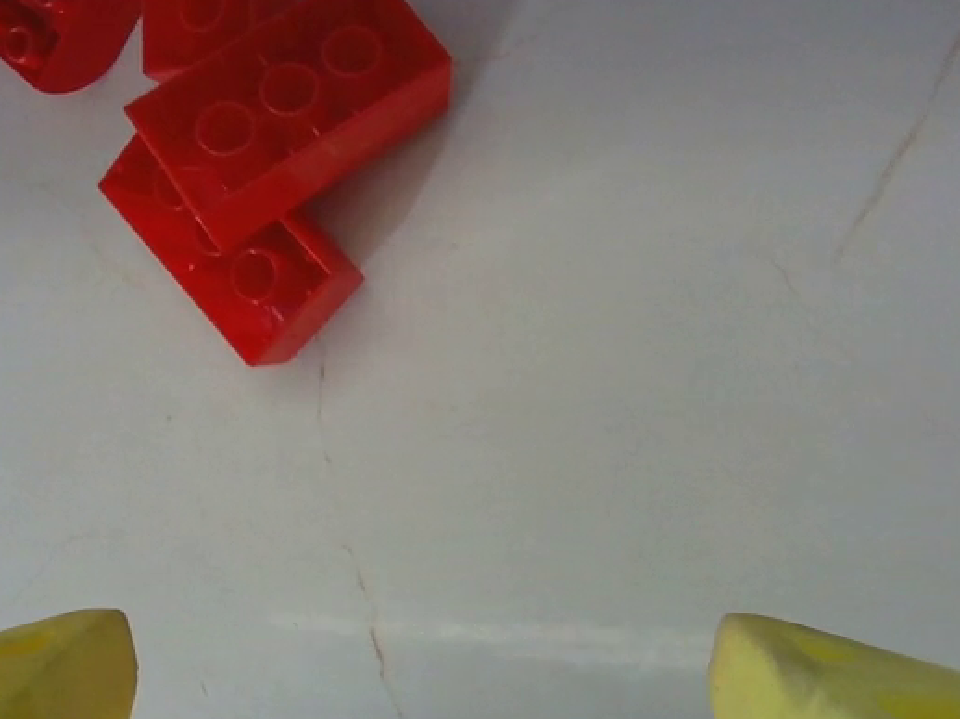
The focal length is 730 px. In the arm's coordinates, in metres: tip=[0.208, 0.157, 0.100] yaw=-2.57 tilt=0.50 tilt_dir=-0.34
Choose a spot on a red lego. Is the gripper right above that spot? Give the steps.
Red lego: pixel (328, 82)
Spot straight below the gripper: (538, 500)
Offset right in the image ≈ -0.043 m
Offset up in the image ≈ 0.094 m
Image right, in the arm's axes = (cos(yaw), sin(yaw)) = (cos(-2.57), sin(-2.57)) = (-0.841, -0.541)
Image up, in the arm's axes = (-sin(yaw), cos(yaw)) = (0.541, -0.841)
Move = offset right × image right + offset up × image up = -0.043 × (-0.841, -0.541) + 0.094 × (0.541, -0.841) = (0.087, -0.056) m
Goal = tip + move = (0.208, 0.157) + (0.087, -0.056) = (0.295, 0.101) m
Distance to move = √(0.087² + (-0.056)²) = 0.103 m
Lined up (within 0.02 m)? 0.103 ≥ 0.02, so no
